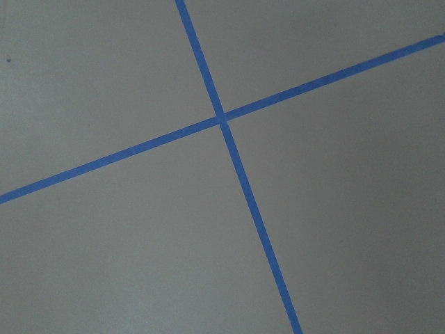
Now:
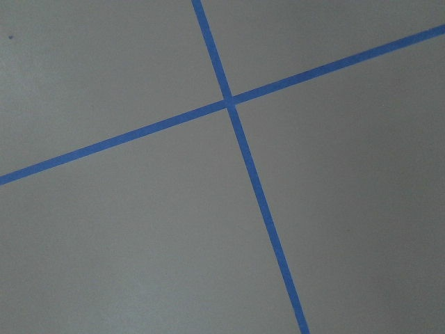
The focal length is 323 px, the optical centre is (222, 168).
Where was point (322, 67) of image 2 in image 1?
[310, 83]
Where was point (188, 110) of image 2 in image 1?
[181, 127]
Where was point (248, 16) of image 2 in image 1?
[238, 35]
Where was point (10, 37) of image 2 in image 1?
[8, 61]
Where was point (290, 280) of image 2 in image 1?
[286, 290]
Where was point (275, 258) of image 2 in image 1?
[270, 269]
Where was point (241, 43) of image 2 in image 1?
[232, 61]
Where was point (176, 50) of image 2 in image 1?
[169, 69]
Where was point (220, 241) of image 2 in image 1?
[216, 253]
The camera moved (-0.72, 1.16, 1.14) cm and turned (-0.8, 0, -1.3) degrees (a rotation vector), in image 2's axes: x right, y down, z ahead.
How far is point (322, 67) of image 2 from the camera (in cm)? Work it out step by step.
Same point in image 1: (310, 83)
Lens distortion: small
Corrected for the turn = (310, 83) rotated by (0.8, 0, 1.3) degrees = (312, 80)
Shift in y = 80 - 67 = 13 px
Pixels from centre = 80 - 168 = -88 px
Depth = (focal length * move down - pixels from centre * move ahead) / shift = (323 * 1.16 - (-88) * 1.14) / 13 = (374.68 - (-100.32)) / 13 = 475 / 13 = 36.5 cm
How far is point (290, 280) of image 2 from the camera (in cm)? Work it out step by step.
Same point in image 1: (286, 290)
Lens distortion: small
Corrected for the turn = (286, 290) rotated by (0.8, 0, 1.3) degrees = (283, 286)
Shift in x = 283 - 290 = -7 px, too small to triangulate
Estimated depth: about 38.6 cm
